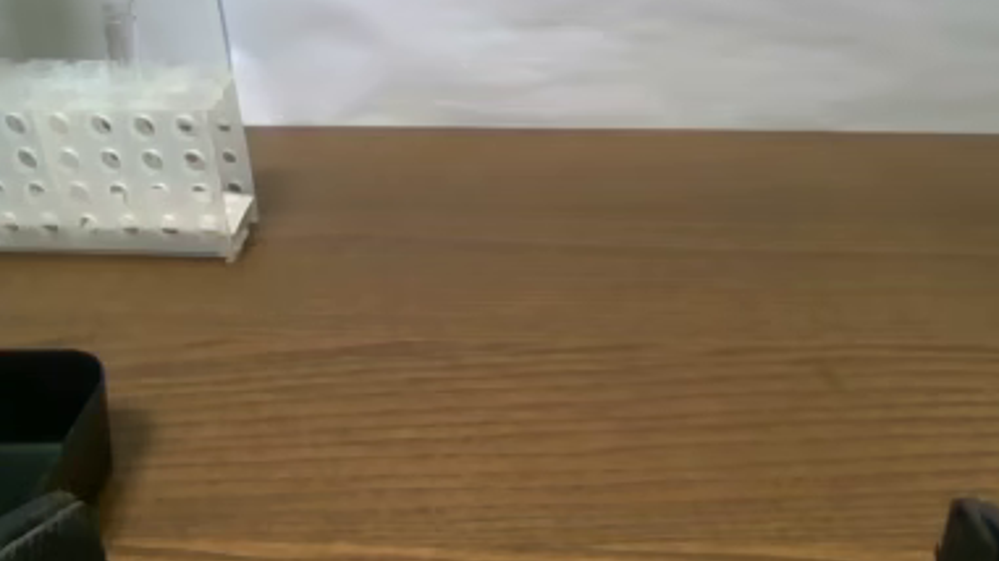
<question>How long is a straight line from the fingertips to the rack at column 74, row 161, in centimeters?</question>
<answer>43 centimetres</answer>
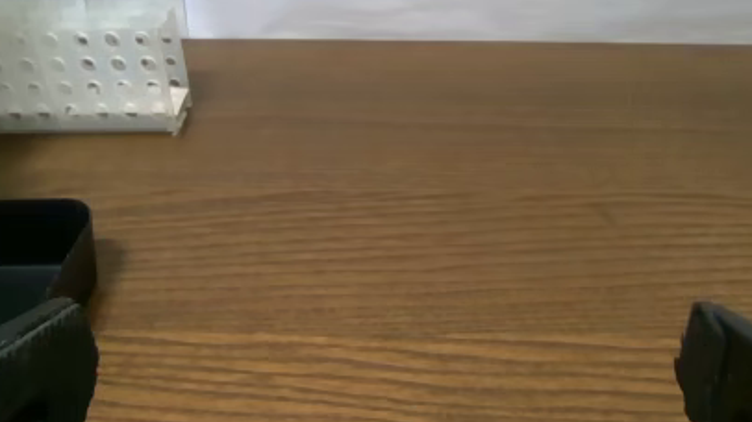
<question>How long is a straight line from the fingertips to the rack at column 63, row 87, in centimeters?</question>
<answer>44 centimetres</answer>
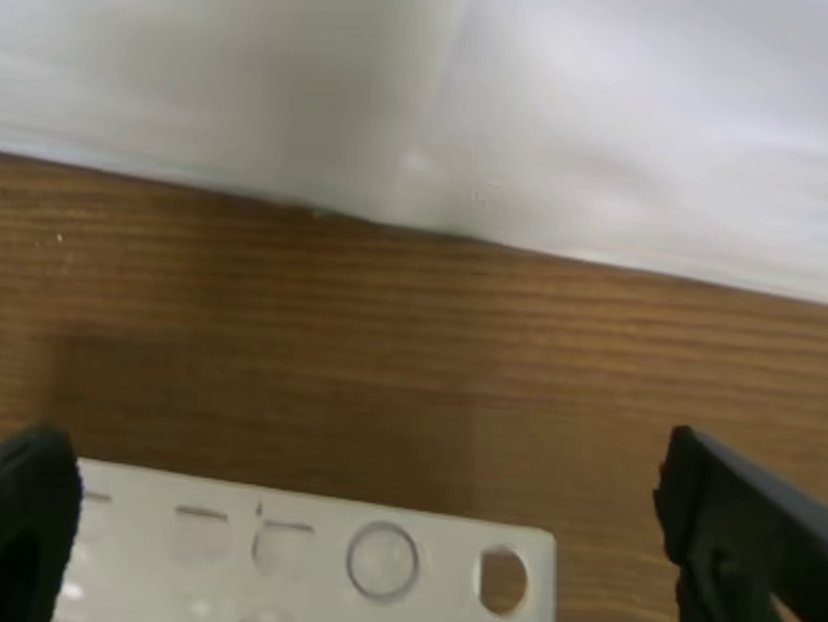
<question>How long is a straight line from the fingertips to the rack at column 169, row 520, in centimeters?</question>
<answer>11 centimetres</answer>
